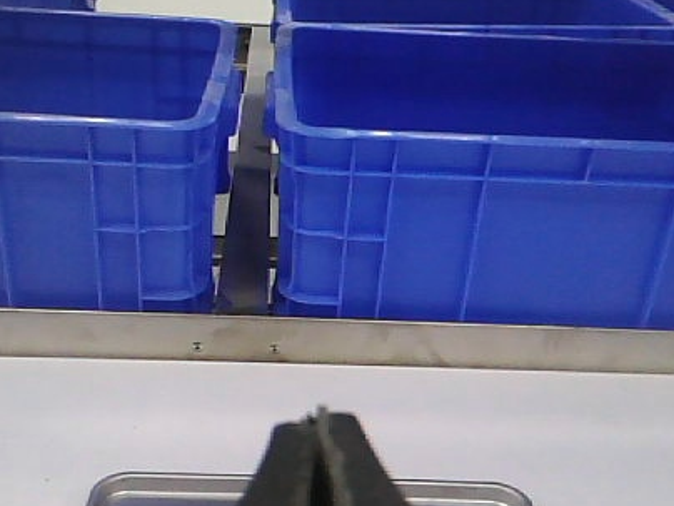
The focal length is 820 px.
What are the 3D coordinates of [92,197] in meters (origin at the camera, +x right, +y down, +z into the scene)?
(-0.167, -0.038, 0.557)

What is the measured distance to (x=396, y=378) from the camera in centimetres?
60.0

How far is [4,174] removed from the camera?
21.51 inches

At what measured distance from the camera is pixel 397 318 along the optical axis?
0.622 meters

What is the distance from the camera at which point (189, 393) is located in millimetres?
559

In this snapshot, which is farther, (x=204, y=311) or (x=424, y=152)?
(x=204, y=311)

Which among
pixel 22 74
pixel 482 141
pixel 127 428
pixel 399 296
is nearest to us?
pixel 127 428

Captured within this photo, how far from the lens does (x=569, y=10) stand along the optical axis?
113.6 cm

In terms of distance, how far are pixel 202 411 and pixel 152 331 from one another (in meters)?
0.090

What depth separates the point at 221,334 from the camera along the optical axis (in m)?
0.603

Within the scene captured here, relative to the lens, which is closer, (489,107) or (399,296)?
(399,296)

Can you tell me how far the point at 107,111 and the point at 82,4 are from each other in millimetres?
1414

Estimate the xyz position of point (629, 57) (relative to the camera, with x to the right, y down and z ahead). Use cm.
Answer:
(29.4, -19.7, 84.7)

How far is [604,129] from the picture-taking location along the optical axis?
2.880 feet

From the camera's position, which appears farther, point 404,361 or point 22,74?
point 22,74

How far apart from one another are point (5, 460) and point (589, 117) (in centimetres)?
65.9

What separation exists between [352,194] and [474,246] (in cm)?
9.8

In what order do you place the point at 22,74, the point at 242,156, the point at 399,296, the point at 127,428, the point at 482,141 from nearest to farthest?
the point at 127,428 < the point at 482,141 < the point at 399,296 < the point at 22,74 < the point at 242,156

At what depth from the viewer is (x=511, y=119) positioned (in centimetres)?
86.9

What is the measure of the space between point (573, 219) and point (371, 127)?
32.2cm

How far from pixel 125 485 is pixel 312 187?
231 mm

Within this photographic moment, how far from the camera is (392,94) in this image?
850mm

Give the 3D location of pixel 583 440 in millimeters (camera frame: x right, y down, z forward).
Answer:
(158, 120, 539)
